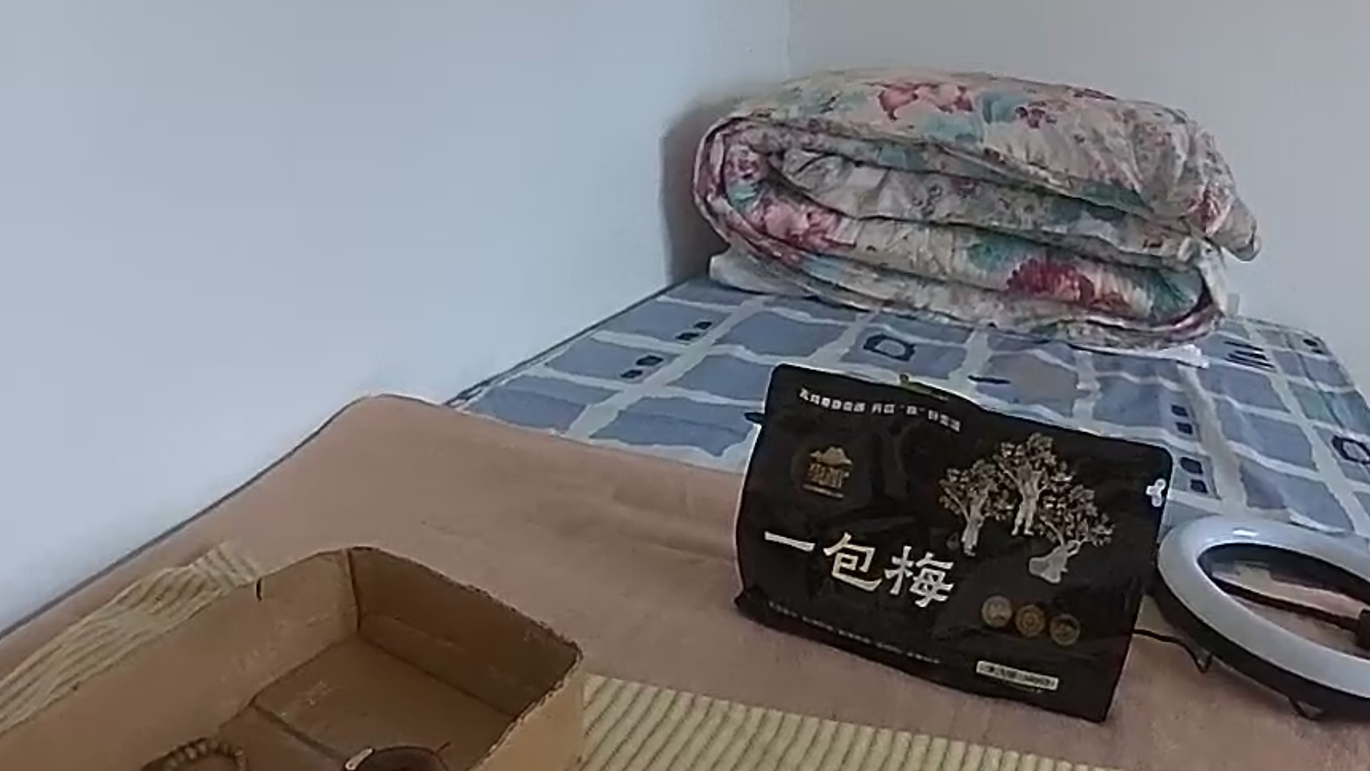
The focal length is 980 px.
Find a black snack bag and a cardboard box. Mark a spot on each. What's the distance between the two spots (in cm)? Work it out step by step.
Black snack bag: pixel (940, 537), depth ≈ 52.1 cm
Cardboard box: pixel (356, 652), depth ≈ 52.1 cm
Difference across the image ≈ 32.7 cm
Depth difference = 52.1 - 52.1 = 0.0 cm
Total distance = √(difference across the image² + depth difference²) = √(32.7² + 0.0²) = 32.7 cm
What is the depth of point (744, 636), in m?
0.568
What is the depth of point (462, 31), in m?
0.831
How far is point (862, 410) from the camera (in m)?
0.536
